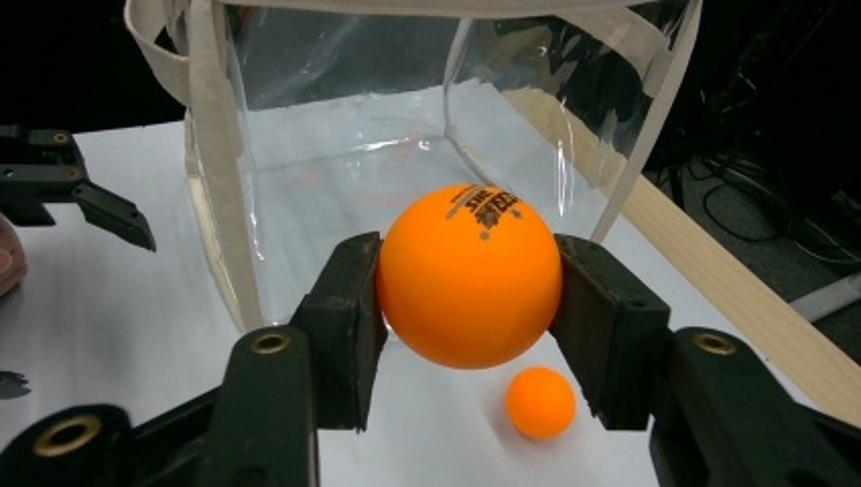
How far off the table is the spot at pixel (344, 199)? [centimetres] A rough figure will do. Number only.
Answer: 0
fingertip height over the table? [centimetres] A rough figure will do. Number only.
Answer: 18
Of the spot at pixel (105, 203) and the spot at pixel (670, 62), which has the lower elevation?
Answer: spot at pixel (105, 203)
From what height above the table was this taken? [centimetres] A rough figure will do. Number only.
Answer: 27
